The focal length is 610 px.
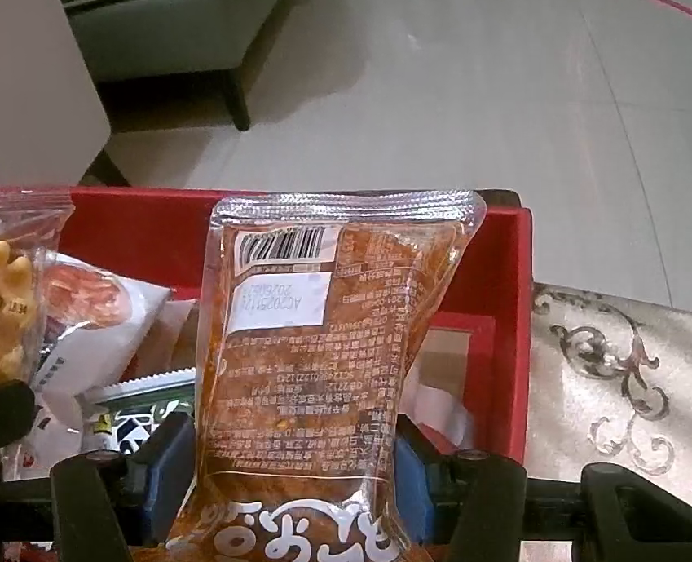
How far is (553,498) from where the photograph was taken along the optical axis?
87mm

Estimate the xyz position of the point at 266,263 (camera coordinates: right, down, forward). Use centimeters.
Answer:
(-2.1, -0.5, 16.4)

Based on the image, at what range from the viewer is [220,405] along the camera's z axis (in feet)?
0.471

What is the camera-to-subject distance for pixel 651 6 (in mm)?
1132

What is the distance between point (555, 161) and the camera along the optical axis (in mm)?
801

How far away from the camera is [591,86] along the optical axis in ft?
3.017

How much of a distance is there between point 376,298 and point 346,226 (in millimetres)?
24

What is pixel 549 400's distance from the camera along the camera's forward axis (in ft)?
0.849

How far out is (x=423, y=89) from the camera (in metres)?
0.953

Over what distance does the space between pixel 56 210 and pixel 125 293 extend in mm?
71

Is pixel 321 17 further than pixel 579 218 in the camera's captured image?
Yes

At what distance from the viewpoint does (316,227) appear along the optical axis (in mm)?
166

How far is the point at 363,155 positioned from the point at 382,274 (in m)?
0.714

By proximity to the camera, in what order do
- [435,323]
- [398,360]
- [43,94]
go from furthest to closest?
[43,94], [435,323], [398,360]

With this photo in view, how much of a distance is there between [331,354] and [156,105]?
0.962 m

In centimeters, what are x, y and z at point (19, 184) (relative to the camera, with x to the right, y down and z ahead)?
(-35.0, -10.6, 58.7)

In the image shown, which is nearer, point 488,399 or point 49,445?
point 49,445

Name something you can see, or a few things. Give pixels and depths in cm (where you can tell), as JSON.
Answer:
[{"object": "red rectangular box", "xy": [506, 322]}, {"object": "orange-brown snack pouch", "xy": [327, 373], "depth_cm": 14.3}]
